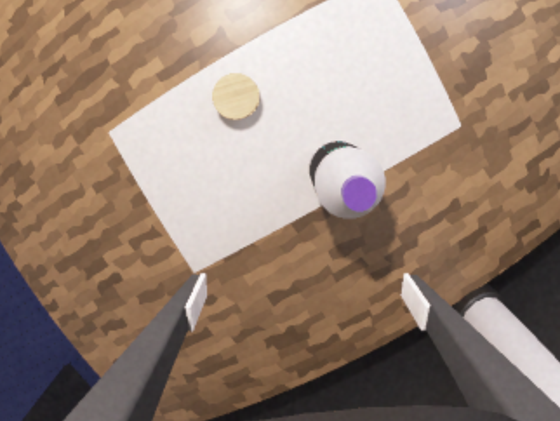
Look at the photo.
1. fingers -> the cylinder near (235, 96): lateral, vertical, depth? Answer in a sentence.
Your fingertips get to the cylinder near (235, 96) if you move the hand 66 millimeters left, 90 millimeters up and 283 millimeters forward.
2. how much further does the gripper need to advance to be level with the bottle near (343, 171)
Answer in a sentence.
The bottle near (343, 171) lies ahead of the gripper tips, along the gripper axis, by 186 millimeters.
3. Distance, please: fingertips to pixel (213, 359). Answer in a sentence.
Right now, pixel (213, 359) is 438 millimeters from the gripper tips.
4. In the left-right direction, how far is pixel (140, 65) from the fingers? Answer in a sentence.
The horizontal offset in the image from the tool tip to pixel (140, 65) is 194 millimeters left.
